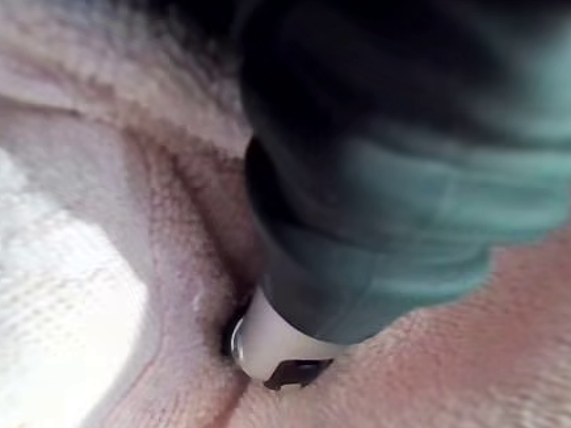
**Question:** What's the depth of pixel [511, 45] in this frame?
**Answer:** 5.2 centimetres

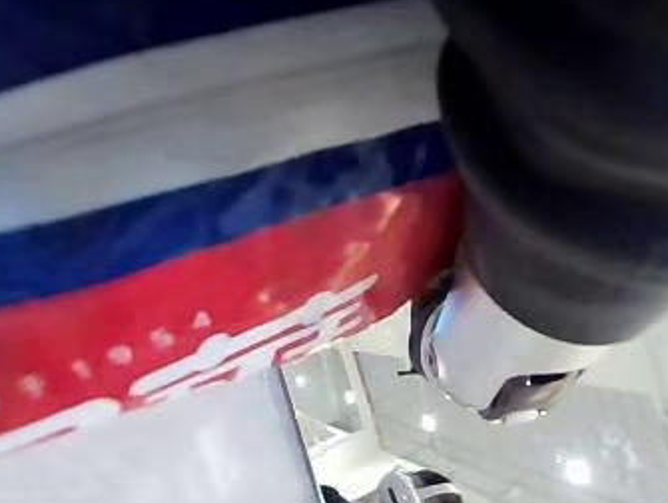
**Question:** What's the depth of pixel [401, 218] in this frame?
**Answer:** 8.9 centimetres

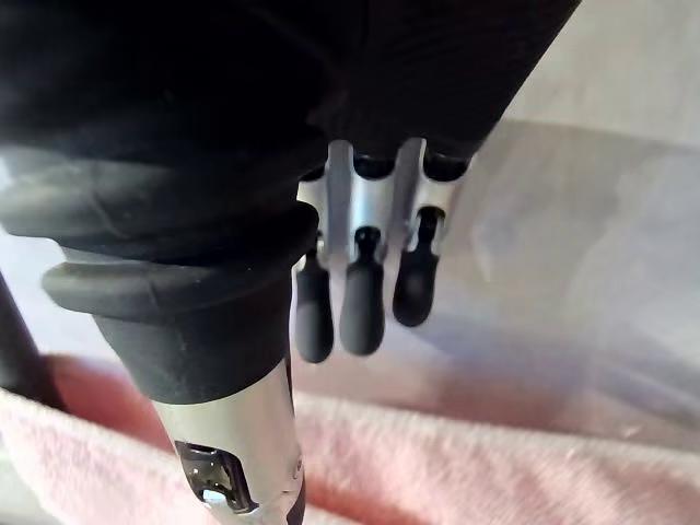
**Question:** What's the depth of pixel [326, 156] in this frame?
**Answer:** 6.8 centimetres

